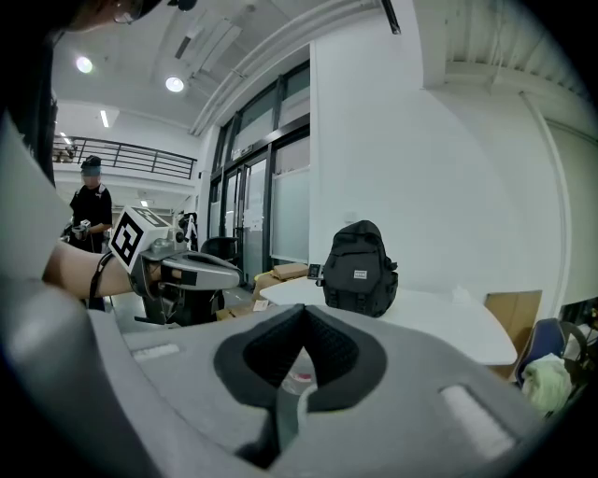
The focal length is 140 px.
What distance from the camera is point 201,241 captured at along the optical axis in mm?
3472

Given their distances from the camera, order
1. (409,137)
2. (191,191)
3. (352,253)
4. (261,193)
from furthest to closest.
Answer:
(191,191) > (261,193) > (409,137) > (352,253)

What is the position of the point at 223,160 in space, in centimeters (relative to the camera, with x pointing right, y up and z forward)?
(-205.0, 206.5, 325.7)

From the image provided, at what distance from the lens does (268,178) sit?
2083mm

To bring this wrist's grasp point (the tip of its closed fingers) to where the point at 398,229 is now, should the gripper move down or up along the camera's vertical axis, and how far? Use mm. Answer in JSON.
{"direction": "up", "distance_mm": 108}

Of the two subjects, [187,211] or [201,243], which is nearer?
[201,243]

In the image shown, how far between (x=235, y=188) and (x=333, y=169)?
7.211 feet

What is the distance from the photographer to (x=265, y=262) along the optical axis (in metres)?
2.120

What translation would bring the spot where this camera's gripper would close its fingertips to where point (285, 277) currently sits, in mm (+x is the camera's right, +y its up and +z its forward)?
(-112, -280, 1010)

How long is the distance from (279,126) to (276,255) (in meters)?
2.264

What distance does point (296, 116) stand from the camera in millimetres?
1933

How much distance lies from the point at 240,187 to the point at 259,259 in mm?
1468

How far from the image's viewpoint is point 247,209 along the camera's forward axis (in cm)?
251.8

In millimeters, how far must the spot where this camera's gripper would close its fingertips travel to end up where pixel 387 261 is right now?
492

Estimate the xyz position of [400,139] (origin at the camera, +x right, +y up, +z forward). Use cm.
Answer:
(78.9, 76.8, 84.3)

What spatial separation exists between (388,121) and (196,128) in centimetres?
592.8

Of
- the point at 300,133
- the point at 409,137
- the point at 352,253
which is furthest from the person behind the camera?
the point at 300,133

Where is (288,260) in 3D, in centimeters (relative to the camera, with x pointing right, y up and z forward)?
(-16.6, -33.7, 194.8)

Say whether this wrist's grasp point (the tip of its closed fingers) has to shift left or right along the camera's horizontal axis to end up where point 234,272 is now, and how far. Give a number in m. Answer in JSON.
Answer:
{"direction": "left", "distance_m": 0.079}

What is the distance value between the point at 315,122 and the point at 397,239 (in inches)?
55.44

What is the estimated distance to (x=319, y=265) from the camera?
1.130 metres

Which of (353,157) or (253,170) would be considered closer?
(353,157)

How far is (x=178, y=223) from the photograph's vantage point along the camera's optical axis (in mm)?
3159

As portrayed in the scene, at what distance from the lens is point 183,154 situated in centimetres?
364.4

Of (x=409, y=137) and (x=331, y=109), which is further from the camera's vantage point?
(x=331, y=109)

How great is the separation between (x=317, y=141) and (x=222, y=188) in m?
2.650

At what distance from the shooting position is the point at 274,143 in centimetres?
204.8
